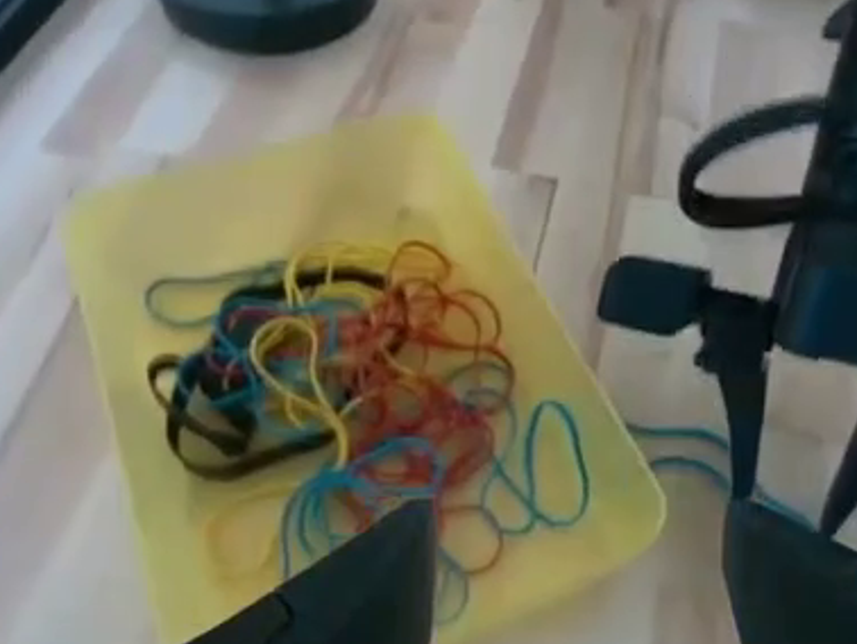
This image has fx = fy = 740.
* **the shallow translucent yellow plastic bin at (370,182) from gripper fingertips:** 37cm
